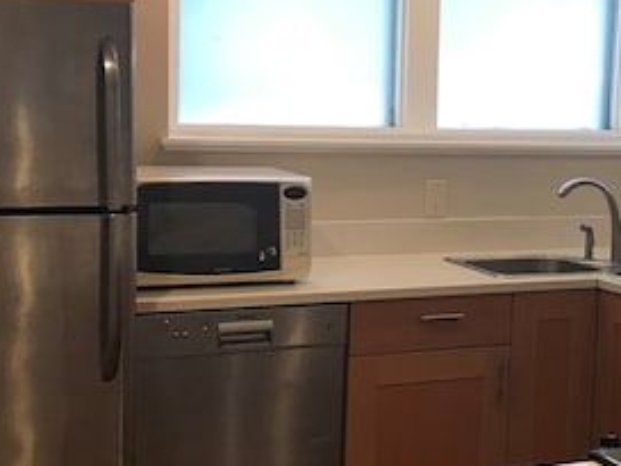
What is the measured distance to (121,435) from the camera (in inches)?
113

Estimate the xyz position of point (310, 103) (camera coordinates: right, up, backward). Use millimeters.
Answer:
(3, 420, -3923)

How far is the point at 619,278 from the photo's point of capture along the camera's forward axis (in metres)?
3.48

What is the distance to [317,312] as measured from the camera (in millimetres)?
3203

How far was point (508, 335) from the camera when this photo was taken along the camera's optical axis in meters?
3.40

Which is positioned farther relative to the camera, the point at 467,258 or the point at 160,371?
the point at 467,258

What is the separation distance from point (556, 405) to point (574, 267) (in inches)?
22.9

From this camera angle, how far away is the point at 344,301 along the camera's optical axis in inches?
127

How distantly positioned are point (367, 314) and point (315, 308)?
0.50ft

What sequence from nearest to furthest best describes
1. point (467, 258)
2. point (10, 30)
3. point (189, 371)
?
1. point (10, 30)
2. point (189, 371)
3. point (467, 258)

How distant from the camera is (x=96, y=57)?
271 centimetres

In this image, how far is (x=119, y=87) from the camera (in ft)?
8.89

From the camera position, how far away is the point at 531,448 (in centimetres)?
347

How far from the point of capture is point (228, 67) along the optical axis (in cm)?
381

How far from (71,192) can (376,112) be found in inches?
59.5

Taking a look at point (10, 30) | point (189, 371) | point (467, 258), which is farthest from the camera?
point (467, 258)

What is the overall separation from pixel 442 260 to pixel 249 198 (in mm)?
861

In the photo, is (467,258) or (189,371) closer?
(189,371)

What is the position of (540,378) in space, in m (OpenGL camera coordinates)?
(0.67, -0.43, -3.45)

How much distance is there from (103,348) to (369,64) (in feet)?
5.19

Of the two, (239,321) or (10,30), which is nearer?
(10,30)

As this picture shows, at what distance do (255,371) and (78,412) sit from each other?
523mm

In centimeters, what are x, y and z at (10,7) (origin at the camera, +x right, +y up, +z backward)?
(-62, 47, -264)
